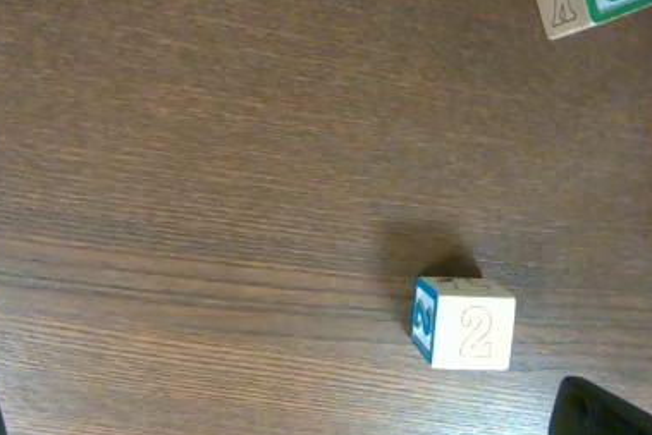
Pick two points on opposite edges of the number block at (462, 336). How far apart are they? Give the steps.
Physical size ≈ 3.4 cm
Edge pixels: (462, 369), (464, 280)
Size in pixels = sqrt((464 - 462)^2 + (369 - 280)^2) = 89 px
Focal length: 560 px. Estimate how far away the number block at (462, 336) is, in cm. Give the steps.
Depth = focal length * physical size / size in pixels = 560 * 3.4 / 89 = 21.4 cm
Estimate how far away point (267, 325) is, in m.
0.24
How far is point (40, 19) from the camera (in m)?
0.22
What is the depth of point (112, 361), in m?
0.24
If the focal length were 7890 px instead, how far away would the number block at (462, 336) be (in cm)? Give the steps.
Depth = focal length * physical size / size in pixels = 7890 * 3.4 / 89 = 301.4 cm
